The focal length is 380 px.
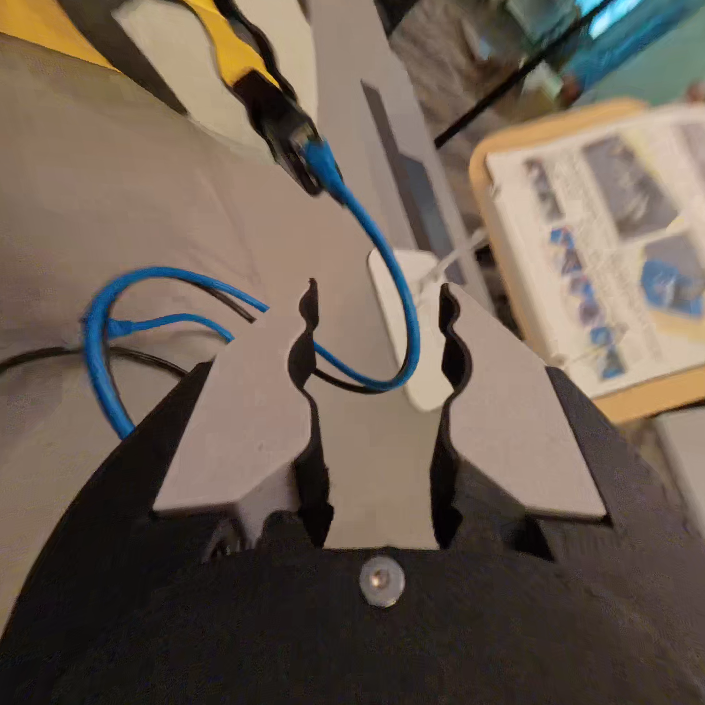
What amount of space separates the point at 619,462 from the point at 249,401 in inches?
2.89

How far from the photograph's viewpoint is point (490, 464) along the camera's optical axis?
6.9 cm

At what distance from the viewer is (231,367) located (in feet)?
0.306

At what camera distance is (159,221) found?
1.083 feet

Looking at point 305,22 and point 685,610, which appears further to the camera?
point 305,22

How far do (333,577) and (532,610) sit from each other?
0.025m

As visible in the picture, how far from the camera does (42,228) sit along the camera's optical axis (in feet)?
0.906

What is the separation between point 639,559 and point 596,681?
21 millimetres

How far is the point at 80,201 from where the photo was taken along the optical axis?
0.295m

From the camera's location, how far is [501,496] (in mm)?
65

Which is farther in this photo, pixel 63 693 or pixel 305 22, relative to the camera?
pixel 305 22

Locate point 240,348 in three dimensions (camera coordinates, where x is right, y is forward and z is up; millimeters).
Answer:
(-28, 99, 2)

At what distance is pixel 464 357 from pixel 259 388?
5.0cm

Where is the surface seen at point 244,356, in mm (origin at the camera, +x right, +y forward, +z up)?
(-26, 96, 0)

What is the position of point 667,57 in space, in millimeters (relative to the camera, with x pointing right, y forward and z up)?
(3605, 3787, 3383)

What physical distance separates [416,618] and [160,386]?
0.957ft

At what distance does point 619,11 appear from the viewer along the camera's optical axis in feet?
13.062

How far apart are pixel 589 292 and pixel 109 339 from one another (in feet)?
1.442

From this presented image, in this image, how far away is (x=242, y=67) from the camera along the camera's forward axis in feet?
1.177

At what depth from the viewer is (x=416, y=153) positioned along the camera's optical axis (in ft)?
2.215
